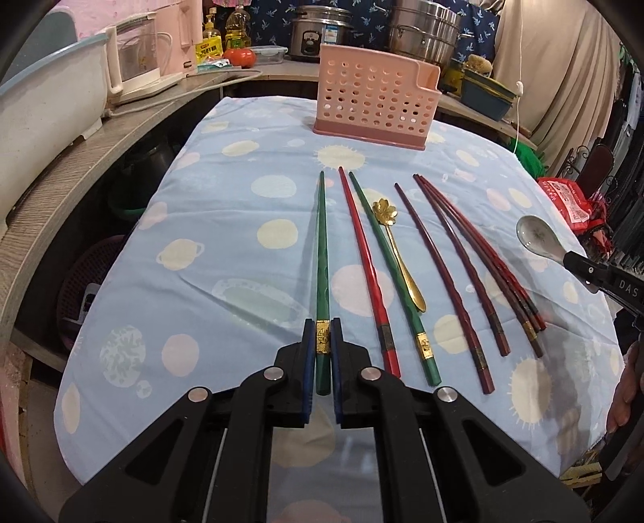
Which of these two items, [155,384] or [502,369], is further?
[502,369]

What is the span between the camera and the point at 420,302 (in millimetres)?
178

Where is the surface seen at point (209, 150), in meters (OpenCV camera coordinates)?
(-0.162, -0.158, 0.302)

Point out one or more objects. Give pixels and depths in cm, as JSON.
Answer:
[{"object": "green chopstick", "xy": [321, 258], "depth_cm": 18.5}, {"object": "pink perforated utensil holder", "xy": [372, 97], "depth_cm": 29.3}, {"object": "red chopstick", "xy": [364, 266], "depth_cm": 19.7}, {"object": "gold flower spoon", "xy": [397, 250], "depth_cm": 21.2}]

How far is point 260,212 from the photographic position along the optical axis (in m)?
0.226

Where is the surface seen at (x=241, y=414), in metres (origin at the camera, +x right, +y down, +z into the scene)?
(-0.021, 0.040, 0.052)

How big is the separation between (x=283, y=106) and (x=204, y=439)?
1.726 feet

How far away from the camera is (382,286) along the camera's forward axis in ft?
0.618

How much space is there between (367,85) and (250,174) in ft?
0.685

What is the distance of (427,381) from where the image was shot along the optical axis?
14.3 cm

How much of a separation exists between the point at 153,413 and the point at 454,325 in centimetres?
22.7

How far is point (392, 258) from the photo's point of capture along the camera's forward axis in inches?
7.99

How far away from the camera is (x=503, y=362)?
5.93 inches

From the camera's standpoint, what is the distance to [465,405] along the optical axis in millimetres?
52

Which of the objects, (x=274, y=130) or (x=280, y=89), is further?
(x=280, y=89)

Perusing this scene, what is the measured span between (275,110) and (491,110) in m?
0.752

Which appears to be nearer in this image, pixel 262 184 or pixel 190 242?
pixel 190 242

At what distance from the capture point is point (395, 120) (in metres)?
0.318
